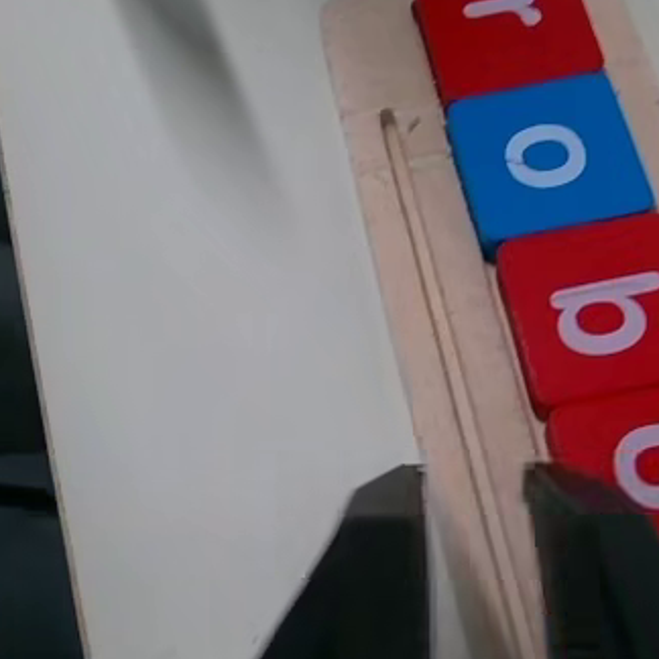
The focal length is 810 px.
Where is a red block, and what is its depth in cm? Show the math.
Position in the image: (507, 25)
Edges: (426, 43), (585, 6)
Apparent size = sqrt((585 - 426)^2 + (43 - 6)^2) = 163 px
Real size ≈ 3.0 cm
Depth = focal length * real size / apparent size = 810 * 3.0 / 163 = 14.9 cm
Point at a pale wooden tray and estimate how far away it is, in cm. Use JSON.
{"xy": [474, 426], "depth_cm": 12.9}
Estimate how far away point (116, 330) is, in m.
0.152
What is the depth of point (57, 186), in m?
0.166
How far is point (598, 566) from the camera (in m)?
0.073
